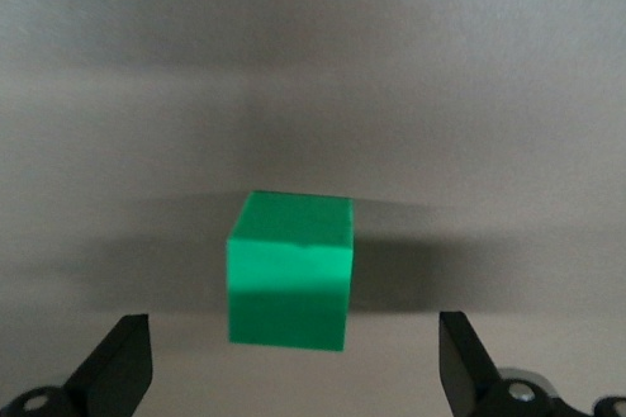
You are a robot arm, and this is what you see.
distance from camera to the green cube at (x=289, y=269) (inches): 5.6
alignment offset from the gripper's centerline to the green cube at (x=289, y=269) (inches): left 0.0, then up 1.0
